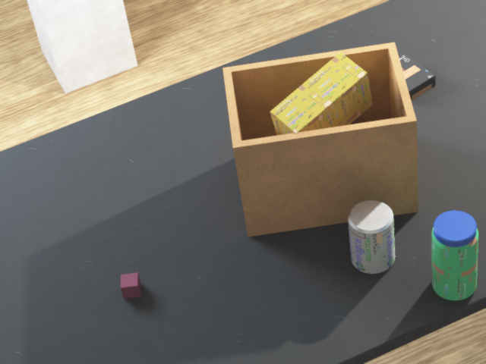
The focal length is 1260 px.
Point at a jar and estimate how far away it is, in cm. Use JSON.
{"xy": [454, 255], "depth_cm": 197.0}
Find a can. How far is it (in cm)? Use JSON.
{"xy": [371, 236], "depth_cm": 204.3}
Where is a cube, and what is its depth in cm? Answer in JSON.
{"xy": [130, 285], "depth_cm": 212.0}
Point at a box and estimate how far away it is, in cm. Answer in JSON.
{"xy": [325, 98], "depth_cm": 207.7}
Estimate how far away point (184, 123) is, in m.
2.42
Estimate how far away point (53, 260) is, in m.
2.22
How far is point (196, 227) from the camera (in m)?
2.23
